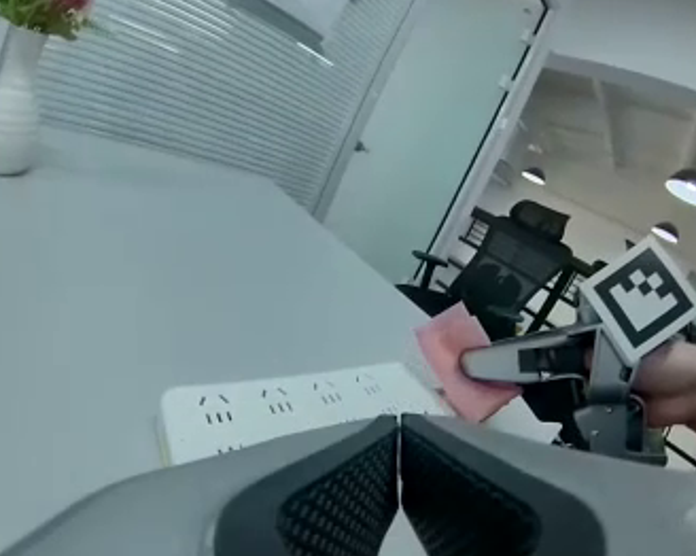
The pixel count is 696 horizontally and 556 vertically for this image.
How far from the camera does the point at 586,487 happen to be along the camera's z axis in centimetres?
5.2

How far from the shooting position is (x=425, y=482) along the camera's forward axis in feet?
0.292

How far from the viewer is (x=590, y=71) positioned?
1.432 metres

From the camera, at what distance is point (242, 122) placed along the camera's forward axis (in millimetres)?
959

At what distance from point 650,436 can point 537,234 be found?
1623 millimetres

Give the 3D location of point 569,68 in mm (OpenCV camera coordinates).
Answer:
(1426, -1403, 1553)

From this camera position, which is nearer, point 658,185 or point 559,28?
point 559,28

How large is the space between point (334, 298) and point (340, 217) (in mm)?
1326

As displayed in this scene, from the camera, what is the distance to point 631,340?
16.1 cm

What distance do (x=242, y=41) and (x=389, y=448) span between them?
3.607 ft

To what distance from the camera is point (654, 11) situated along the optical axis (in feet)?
3.388

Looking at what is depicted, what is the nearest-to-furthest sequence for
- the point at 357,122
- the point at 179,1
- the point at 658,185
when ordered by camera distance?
1. the point at 179,1
2. the point at 357,122
3. the point at 658,185

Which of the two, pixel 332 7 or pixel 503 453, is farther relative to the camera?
pixel 332 7

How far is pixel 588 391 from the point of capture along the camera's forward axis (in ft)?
0.579

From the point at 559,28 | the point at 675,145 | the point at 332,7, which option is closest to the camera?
the point at 332,7

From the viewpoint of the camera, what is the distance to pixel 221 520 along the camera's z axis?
0.054 m

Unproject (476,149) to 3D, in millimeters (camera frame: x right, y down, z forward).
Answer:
(806, -829, 1842)

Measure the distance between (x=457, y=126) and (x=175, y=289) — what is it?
1.870 m

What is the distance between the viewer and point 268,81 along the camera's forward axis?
0.933 m

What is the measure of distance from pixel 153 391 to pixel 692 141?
4903mm

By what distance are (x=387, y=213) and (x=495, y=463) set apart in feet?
6.058

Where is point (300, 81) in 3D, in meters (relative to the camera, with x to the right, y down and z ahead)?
(-0.181, -0.659, 0.988)

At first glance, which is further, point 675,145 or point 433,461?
point 675,145
